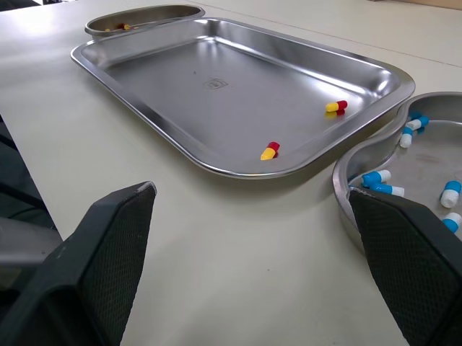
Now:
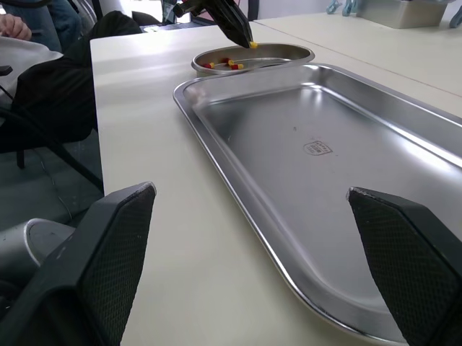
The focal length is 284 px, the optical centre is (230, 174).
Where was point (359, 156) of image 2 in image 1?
[250, 84]
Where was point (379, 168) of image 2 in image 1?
[266, 89]
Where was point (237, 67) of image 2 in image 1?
[133, 29]
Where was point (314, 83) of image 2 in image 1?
[207, 35]
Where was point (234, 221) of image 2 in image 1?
[152, 145]
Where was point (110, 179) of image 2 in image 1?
[24, 139]
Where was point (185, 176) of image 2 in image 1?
[101, 124]
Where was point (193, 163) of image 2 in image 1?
[106, 112]
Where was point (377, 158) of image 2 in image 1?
[264, 83]
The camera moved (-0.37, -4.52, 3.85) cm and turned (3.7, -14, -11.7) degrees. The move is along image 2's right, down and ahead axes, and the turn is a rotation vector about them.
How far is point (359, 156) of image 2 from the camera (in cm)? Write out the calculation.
Match in image 1: (250, 84)
Lens distortion: small
Without the rotation = (250, 84) rotated by (-3.7, 14, 11.7) degrees = (338, 113)
Parallax in y = 113 − 156 = -43 px
Pixels from centre = 113 − 174 = -61 px
Depth = (focal length × move down − pixels from centre × move ahead) ÷ parallax = (284 × (-4.52) − (-61) × 3.85) ÷ (-43) = (-1283.68 − (-234.85)) ÷ (-43) = -1048.83 ÷ (-43) = 24.4 cm
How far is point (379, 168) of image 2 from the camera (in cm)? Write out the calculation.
Match in image 1: (266, 89)
Lens distortion: small
Without the rotation = (266, 89) rotated by (-3.7, 14, 11.7) degrees = (355, 120)
Parallax in y = 120 − 168 = -48 px
Pixels from centre = 120 − 174 = -54 px
Depth = (focal length × move down − pixels from centre × move ahead) ÷ parallax = (284 × (-4.52) − (-54) × 3.85) ÷ (-48) = (-1283.68 − (-207.9)) ÷ (-48) = -1075.78 ÷ (-48) = 22.4 cm
